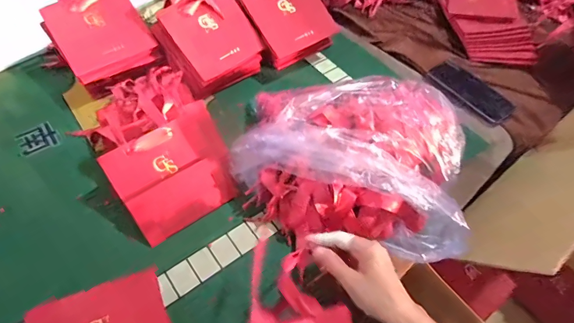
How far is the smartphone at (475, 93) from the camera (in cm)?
69.1
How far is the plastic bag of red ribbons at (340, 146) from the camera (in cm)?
51.8
